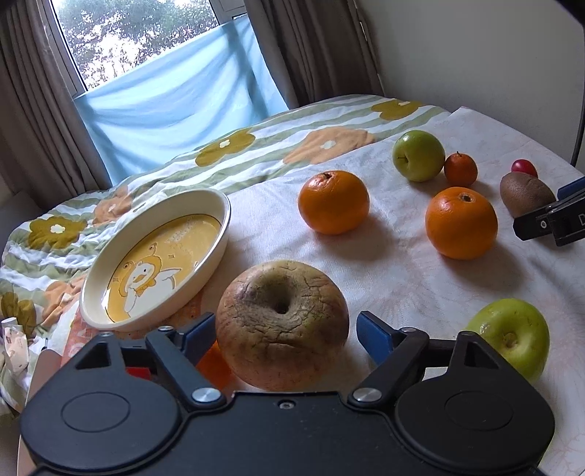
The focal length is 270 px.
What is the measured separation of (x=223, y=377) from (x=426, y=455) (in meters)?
0.132

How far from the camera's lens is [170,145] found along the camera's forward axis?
1387 mm

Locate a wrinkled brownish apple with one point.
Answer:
(282,324)

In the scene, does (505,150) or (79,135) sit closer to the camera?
(505,150)

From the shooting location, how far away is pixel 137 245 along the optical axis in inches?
12.60

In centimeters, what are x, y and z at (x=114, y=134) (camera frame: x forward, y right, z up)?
(124.4, -100.5, 69.9)

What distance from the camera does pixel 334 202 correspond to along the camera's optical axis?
0.208m

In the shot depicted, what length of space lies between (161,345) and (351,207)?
17.1 centimetres

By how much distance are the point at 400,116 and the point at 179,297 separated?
924 millimetres

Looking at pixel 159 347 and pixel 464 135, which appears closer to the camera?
pixel 159 347

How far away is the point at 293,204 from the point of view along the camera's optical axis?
0.284m

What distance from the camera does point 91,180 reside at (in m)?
1.257

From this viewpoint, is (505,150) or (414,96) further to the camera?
(414,96)

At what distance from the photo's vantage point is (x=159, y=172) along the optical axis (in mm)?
1038

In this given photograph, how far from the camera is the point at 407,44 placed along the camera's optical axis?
2.763 feet

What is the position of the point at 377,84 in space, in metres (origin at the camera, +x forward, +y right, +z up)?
(1.220, 0.496, 0.926)

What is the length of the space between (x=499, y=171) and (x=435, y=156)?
92 millimetres

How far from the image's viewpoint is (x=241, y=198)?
1.073 ft

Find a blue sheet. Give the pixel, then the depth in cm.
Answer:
[176,95], 123.6 cm
